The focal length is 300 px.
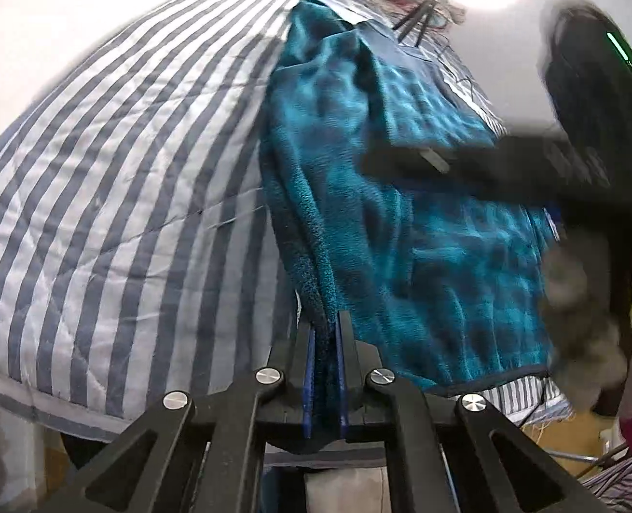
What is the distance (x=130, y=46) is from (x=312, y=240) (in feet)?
0.848

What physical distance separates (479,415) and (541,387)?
356 millimetres

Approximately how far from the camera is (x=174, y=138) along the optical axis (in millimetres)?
174

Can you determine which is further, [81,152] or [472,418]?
[81,152]

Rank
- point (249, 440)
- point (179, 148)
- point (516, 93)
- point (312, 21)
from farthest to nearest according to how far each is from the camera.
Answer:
point (516, 93) → point (312, 21) → point (179, 148) → point (249, 440)

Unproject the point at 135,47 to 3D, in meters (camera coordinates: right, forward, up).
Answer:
(-0.171, 0.184, 0.191)

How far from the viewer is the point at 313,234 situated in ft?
0.467

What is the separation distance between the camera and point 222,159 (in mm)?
187

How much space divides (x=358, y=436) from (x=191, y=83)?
0.259m

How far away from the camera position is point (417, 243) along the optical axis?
0.238 m

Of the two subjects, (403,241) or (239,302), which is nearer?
(239,302)

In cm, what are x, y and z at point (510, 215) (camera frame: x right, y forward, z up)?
(28.6, 36.5, 5.8)

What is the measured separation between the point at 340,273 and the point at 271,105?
0.474ft

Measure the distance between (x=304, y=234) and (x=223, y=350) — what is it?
7.3 centimetres

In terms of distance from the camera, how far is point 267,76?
0.817 ft

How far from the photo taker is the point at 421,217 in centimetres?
25.9

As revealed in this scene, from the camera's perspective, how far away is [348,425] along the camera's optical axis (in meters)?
0.065

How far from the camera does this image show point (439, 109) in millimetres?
433

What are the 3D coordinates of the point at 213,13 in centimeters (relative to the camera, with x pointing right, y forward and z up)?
(-13.2, 26.0, 30.3)

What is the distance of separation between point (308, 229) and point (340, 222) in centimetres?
5.2

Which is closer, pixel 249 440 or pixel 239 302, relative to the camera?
pixel 249 440

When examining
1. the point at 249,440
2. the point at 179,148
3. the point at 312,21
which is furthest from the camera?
the point at 312,21

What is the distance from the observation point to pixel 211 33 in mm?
242
